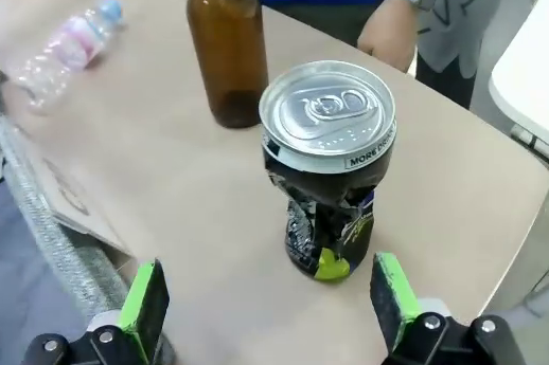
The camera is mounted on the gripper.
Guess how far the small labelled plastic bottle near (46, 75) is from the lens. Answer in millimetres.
355mm

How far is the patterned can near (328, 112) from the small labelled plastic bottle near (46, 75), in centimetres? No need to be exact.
33cm

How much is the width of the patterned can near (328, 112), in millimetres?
48mm

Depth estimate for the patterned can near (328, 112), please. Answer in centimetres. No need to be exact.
15cm

